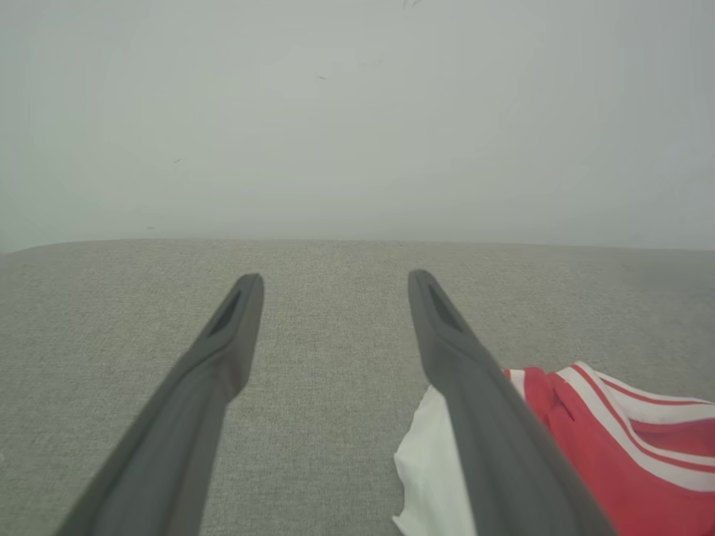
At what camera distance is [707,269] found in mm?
421

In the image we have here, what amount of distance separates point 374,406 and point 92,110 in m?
0.532

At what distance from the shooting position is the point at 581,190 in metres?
0.584

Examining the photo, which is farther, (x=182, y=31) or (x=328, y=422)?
(x=182, y=31)

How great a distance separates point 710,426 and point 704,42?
56.7 centimetres

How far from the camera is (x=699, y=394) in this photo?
25.3 cm

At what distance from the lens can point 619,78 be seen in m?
0.496

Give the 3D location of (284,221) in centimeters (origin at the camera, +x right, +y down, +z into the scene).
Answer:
(-11.7, -7.4, 57.9)

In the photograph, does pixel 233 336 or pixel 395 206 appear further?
pixel 395 206

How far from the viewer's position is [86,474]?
0.623 feet

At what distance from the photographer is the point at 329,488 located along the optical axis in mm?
191

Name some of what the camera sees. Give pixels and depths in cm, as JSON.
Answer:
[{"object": "wall", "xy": [355, 112], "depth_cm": 49.7}]

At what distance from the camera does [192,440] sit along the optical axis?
0.204ft

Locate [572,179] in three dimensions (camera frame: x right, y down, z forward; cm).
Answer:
(33.8, -14.0, 57.2)

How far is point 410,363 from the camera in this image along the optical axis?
26.3 cm

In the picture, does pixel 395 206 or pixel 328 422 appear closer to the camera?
pixel 328 422

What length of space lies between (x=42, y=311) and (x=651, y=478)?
0.440m

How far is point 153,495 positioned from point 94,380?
0.786 ft
